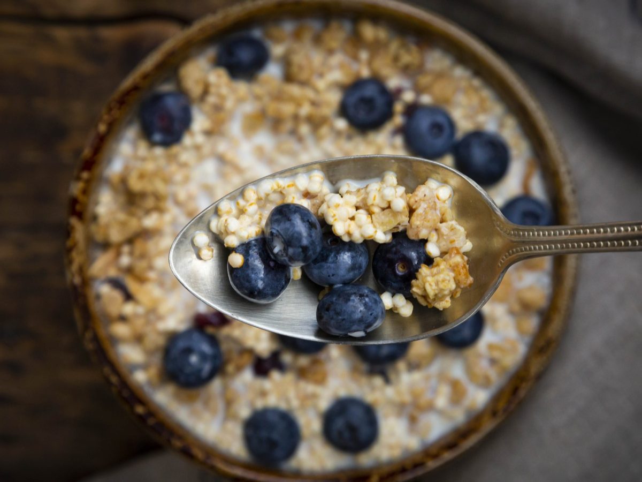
| the blueberry seen at 350,310 z-depth | 21.0 cm |
| camera range to point 633,40 | 28.9 cm |
| point 259,131 range from camera | 28.6 cm |
| the blueberry seen at 350,310–point 633,40 distance | 14.0 cm |
| point 211,255 camera distance | 21.9 cm |
| straight-line distance point 259,131 to point 211,255 | 7.6 cm |
| depth at point 459,0 | 30.0 cm |
